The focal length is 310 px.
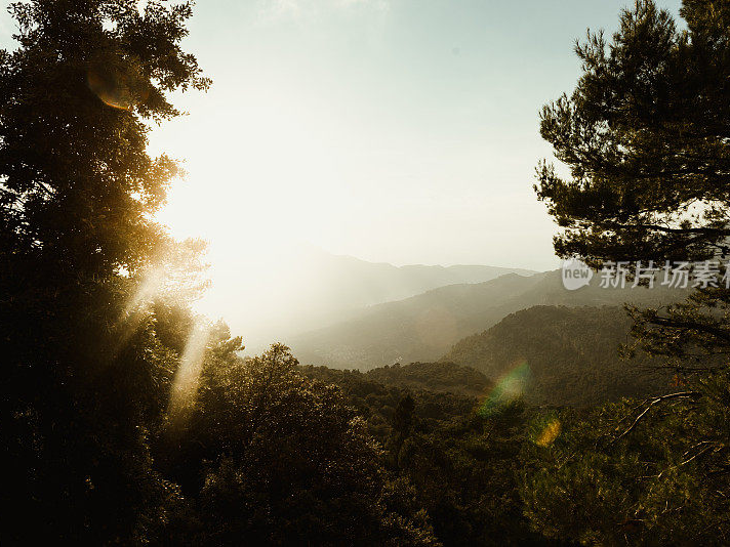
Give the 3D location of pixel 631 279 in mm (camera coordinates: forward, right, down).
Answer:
(7352, 6578, 147)

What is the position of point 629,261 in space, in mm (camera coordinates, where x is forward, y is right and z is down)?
(6715, 5960, -257)

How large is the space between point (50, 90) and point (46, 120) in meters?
0.53

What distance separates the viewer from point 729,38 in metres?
4.59

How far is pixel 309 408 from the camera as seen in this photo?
449 inches

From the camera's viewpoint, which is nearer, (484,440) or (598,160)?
(598,160)

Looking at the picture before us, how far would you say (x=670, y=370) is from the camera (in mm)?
6695

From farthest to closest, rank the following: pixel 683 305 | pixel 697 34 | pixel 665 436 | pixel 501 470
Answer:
1. pixel 501 470
2. pixel 683 305
3. pixel 665 436
4. pixel 697 34

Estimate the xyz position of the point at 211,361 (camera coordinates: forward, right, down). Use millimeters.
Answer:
(14644, -6922, 4024)

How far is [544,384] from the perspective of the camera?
63.7m

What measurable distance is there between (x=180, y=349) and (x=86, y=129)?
5.82 meters

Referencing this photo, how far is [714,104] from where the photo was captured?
4.72 meters

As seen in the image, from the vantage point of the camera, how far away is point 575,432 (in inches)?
309

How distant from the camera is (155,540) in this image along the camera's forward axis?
7.74 m

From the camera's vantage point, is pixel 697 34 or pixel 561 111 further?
pixel 561 111

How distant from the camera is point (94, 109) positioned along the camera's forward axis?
5.95 meters

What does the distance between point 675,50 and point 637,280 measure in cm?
489

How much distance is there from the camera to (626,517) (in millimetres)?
5260

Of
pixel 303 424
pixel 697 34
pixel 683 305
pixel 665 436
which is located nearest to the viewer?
pixel 697 34

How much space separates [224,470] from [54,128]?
992 centimetres

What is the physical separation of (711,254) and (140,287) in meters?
11.7

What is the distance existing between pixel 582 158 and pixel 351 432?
1091 centimetres

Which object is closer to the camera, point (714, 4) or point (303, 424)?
point (714, 4)
